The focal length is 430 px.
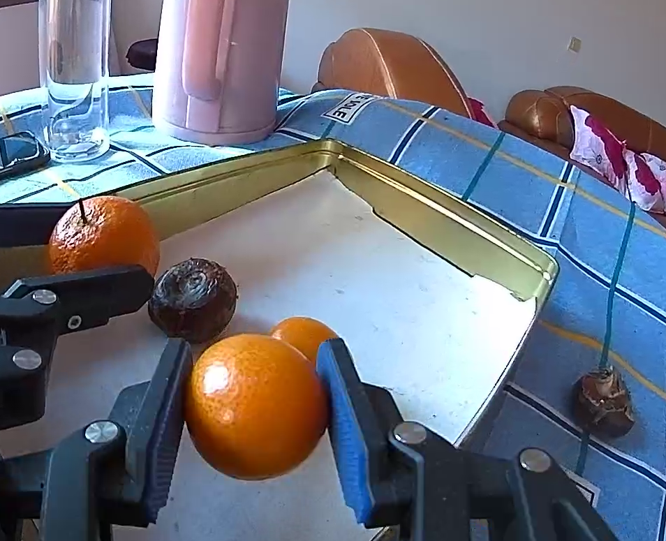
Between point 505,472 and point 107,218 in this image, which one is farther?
point 107,218

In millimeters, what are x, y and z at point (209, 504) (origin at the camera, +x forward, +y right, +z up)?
(132, -40, -84)

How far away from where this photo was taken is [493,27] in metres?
2.17

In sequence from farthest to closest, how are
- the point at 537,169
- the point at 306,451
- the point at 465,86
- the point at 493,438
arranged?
the point at 465,86 → the point at 537,169 → the point at 493,438 → the point at 306,451

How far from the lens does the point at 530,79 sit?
2359mm

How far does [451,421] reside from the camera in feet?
0.62

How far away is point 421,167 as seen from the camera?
0.38 meters

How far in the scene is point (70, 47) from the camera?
0.27 metres

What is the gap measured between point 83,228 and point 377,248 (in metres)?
0.20

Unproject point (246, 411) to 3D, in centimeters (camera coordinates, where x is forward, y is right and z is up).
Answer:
(9.1, -1.8, -3.2)

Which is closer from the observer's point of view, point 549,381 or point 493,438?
point 493,438

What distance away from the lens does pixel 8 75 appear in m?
1.14

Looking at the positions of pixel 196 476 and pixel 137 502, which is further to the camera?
pixel 196 476

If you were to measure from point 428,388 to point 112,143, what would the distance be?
13.85 inches

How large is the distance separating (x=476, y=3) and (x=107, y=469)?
2.73 meters

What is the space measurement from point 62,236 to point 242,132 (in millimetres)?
300

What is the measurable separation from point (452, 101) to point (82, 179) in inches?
45.27

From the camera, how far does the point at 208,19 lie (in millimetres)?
284

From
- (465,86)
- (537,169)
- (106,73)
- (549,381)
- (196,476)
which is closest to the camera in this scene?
(196,476)

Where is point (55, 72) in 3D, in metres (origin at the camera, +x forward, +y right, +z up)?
(0.273, -0.225, 0.165)

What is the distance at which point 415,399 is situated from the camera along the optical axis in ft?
0.64

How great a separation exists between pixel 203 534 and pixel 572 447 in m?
0.19

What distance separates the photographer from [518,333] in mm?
246
